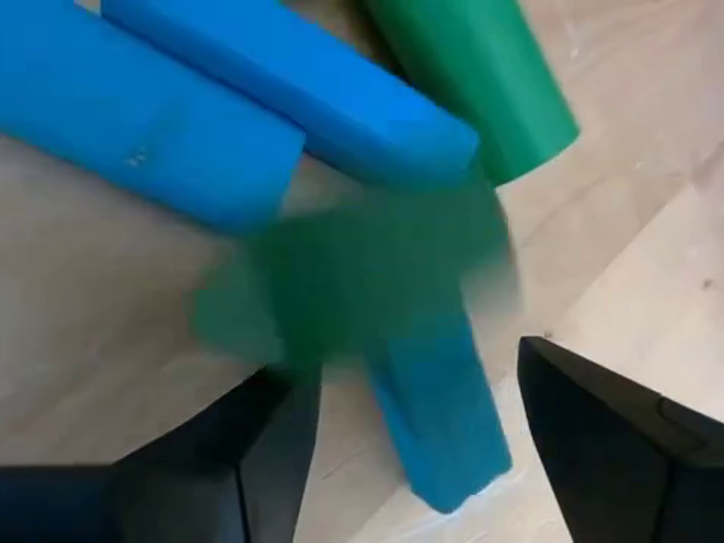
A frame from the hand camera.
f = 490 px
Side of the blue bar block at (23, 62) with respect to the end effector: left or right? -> Left.
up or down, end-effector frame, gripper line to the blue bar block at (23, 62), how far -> Up 6.0 cm.
